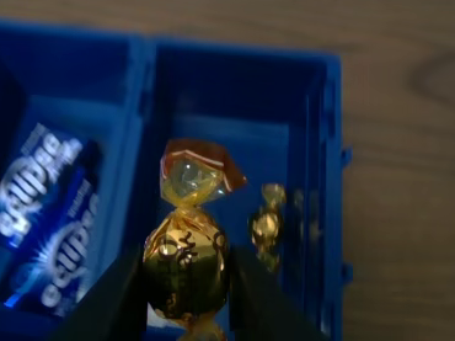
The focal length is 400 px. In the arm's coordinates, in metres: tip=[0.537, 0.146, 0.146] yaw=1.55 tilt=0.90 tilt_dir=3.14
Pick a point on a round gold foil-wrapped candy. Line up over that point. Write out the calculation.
Round gold foil-wrapped candy: pixel (186, 252)
Going straight down, the gripper lands at: (194, 247)
Gap right in the picture ≈ -0.001 m
Gap up in the picture ≈ -0.003 m
Picture right, in the arm's axes = (cos(yaw), sin(yaw)) = (cos(1.55), sin(1.55)) = (0.021, 1.000)
Picture up, in the arm's axes = (-sin(yaw), cos(yaw)) = (-1.000, 0.021)
Move = gap right × picture right + gap up × picture up = -0.001 × (0.021, 1.000) + (-0.003) × (-1.000, 0.021) = (0.003, -0.001) m
Target = tip + move = (0.537, 0.146) + (0.003, -0.001) = (0.540, 0.145) m
Distance to move = √(0.003² + (-0.001)²) = 0.003 m
Lined up before the move (within 0.02 m)? 0.003 < 0.02, so yes
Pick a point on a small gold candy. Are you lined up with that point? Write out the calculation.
Small gold candy: pixel (267, 220)
Going straight down, the gripper lands at: (194, 247)
Gap right in the picture ≈ 0.040 m
Gap up in the picture ≈ 0.031 m
Picture right, in the arm's axes = (cos(yaw), sin(yaw)) = (cos(1.55), sin(1.55)) = (0.021, 1.000)
Picture up, in the arm's axes = (-sin(yaw), cos(yaw)) = (-1.000, 0.021)
Move = gap right × picture right + gap up × picture up = 0.040 × (0.021, 1.000) + 0.031 × (-1.000, 0.021) = (-0.030, 0.041) m
Target = tip + move = (0.537, 0.146) + (-0.030, 0.041) = (0.507, 0.187) m
Distance to move = √((-0.030)² + 0.041²) = 0.051 m
Lined up (within 0.02 m)? 0.051 ≥ 0.02, so no
